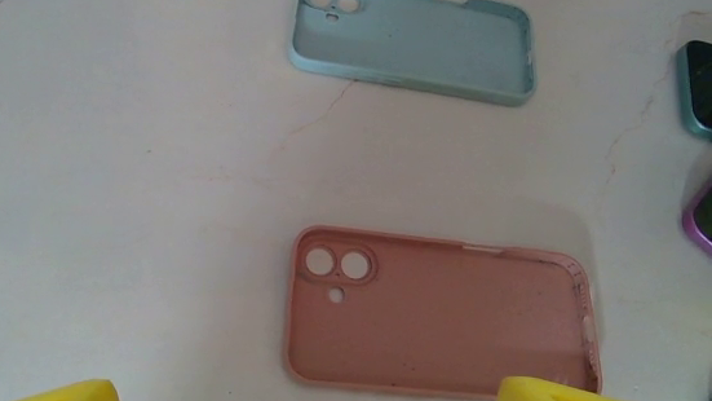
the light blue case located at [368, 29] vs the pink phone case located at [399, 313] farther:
The light blue case
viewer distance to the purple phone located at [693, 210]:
28 cm
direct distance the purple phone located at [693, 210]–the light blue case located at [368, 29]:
21 cm
